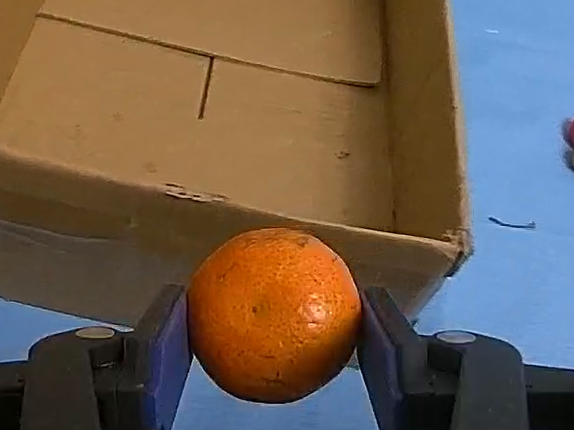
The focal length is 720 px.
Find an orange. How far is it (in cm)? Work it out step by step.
Location: (275, 310)
Endpoints: (274, 228), (274, 402)
Apparent size = 402 - 228 = 174 px
Physical size ~ 3.3 cm
Distance from the camera = focal length * physical size / apparent size = 720 * 3.3 / 174 = 13.7 cm
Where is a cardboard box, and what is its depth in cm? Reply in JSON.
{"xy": [199, 43], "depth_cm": 52.9}
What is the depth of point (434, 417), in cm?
9.6
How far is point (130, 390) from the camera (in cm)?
9.4
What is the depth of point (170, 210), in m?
0.32
